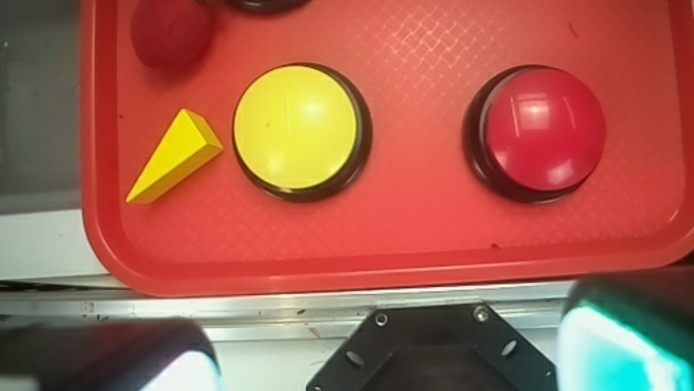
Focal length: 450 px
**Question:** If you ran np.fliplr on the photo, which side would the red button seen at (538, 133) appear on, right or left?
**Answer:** left

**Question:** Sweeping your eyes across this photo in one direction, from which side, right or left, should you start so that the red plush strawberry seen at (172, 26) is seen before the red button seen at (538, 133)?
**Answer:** left

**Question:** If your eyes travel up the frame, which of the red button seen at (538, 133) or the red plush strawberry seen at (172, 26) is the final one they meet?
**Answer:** the red plush strawberry

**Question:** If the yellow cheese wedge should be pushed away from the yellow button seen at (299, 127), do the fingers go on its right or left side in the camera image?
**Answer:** right

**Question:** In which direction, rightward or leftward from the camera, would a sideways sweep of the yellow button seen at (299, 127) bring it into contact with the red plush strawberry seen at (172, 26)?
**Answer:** leftward

